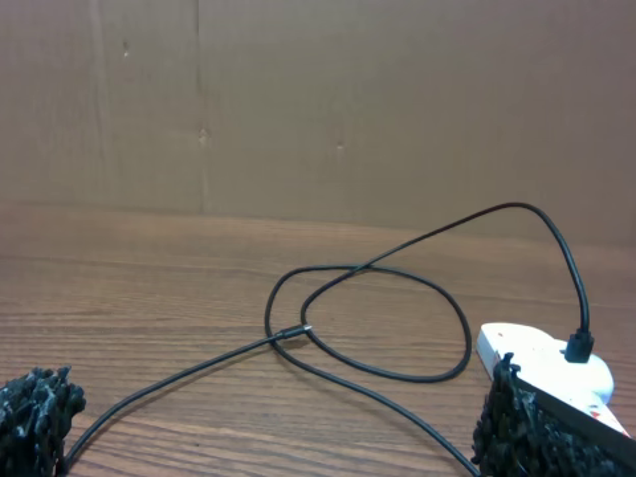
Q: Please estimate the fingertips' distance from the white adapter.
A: 275 millimetres.
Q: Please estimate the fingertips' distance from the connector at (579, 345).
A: 278 millimetres.
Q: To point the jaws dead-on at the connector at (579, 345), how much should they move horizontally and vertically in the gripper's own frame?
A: Right 199 millimetres, then down 113 millimetres.
